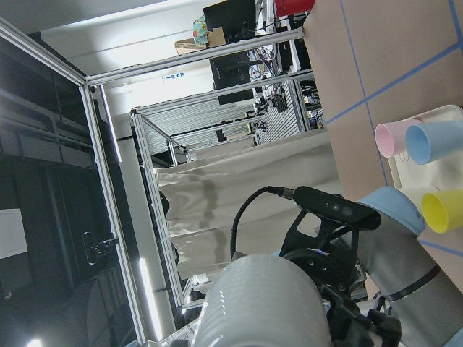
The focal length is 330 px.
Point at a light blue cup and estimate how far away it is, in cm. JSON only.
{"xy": [430, 141], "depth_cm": 57.7}
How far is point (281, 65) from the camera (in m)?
2.074
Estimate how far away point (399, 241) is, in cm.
38.3
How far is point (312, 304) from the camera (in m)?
0.216
